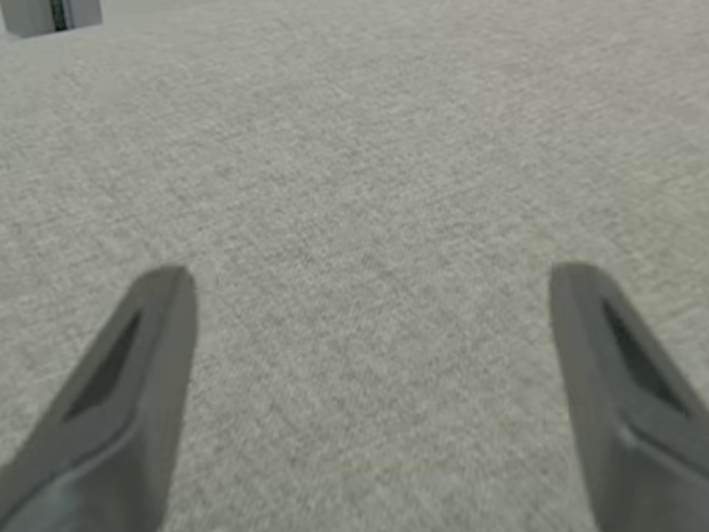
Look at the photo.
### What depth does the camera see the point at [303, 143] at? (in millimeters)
Its depth is about 210 millimeters.

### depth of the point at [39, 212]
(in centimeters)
That's 18.9 centimeters.

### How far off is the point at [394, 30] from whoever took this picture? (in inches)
Somewhere near 10.9 inches.

